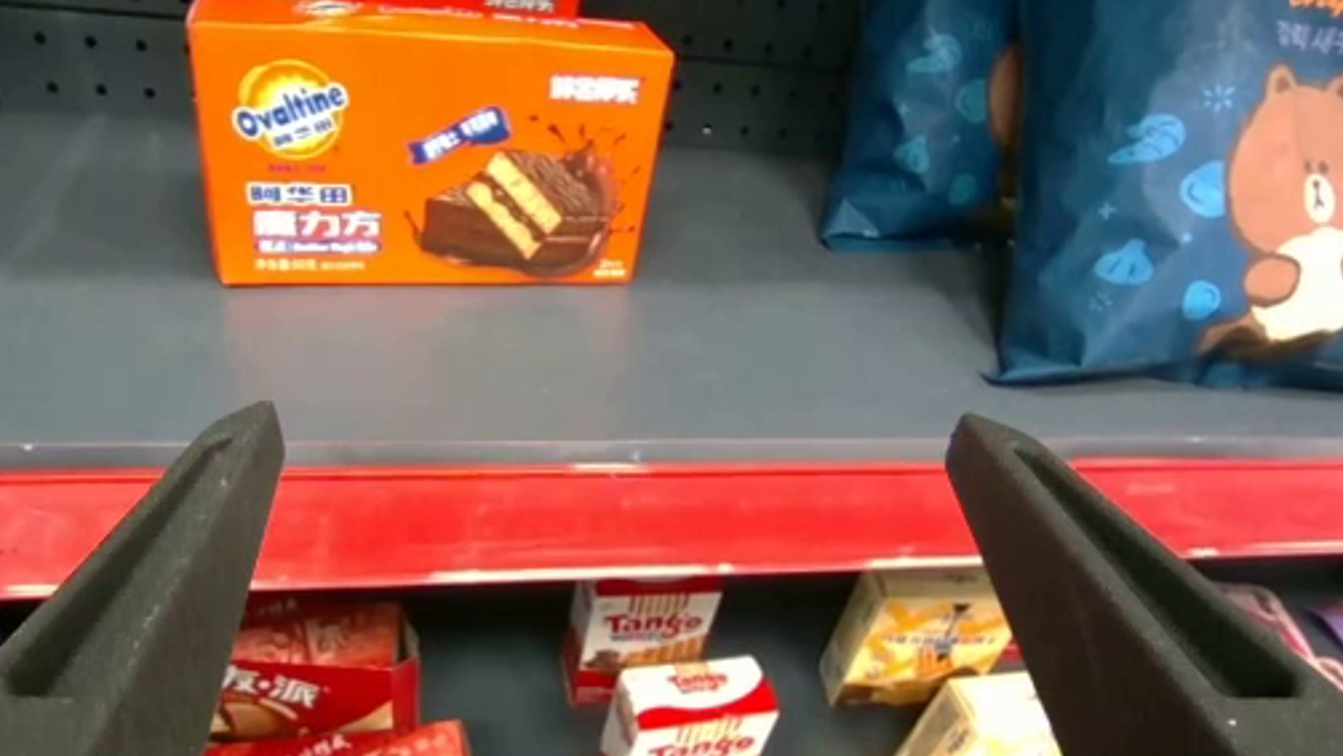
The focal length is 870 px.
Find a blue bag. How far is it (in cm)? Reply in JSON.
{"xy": [922, 182], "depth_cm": 42.9}
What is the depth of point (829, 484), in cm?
32.1
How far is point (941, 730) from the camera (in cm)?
57.6
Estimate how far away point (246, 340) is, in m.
0.318
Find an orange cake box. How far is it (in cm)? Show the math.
Pixel: (431, 137)
Edges: (201, 138), (658, 138)
Size in the image = 658 − 201 = 457 px
Actual size ≈ 17.2 cm
Depth = focal length × actual size / size in the image = 870 × 17.2 / 457 = 32.7 cm
